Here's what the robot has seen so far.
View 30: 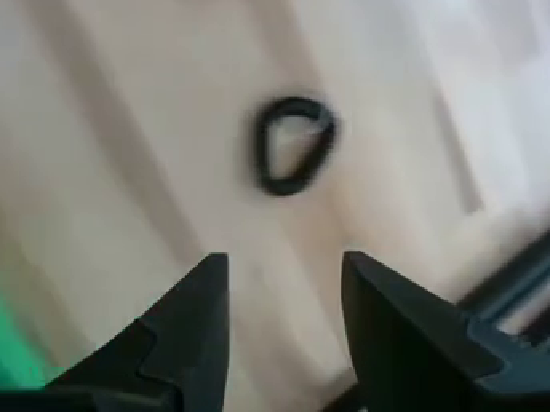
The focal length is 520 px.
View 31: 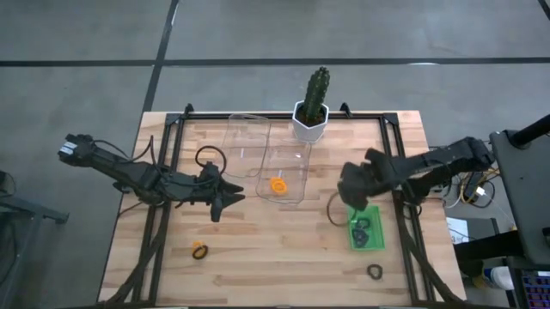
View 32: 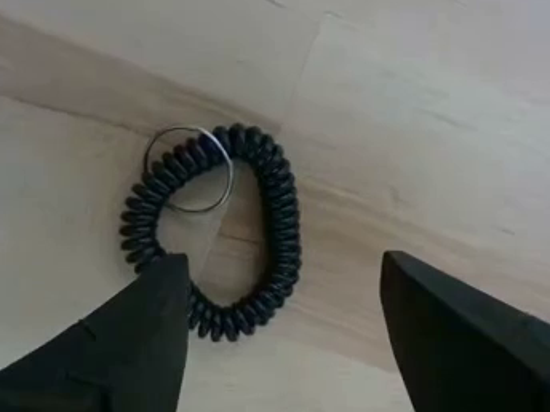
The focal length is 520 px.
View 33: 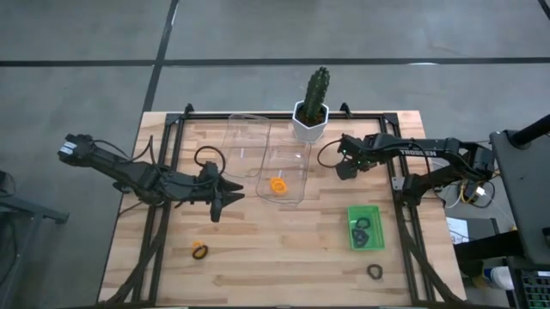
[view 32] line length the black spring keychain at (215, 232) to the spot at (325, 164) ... 3.5 cm
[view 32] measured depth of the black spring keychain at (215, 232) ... 14.4 cm
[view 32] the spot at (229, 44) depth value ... 13.4 cm
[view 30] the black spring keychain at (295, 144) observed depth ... 28.1 cm
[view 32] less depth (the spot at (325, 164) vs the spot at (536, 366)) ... the spot at (536, 366)
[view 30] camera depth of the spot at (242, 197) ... 27.3 cm
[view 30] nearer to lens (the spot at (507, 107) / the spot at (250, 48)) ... the spot at (250, 48)
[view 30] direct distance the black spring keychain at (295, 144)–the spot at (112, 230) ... 10.5 cm
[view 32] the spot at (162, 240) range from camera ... 14.3 cm
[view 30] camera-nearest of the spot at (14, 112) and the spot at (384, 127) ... the spot at (14, 112)
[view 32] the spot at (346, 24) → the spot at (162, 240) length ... 7.6 cm
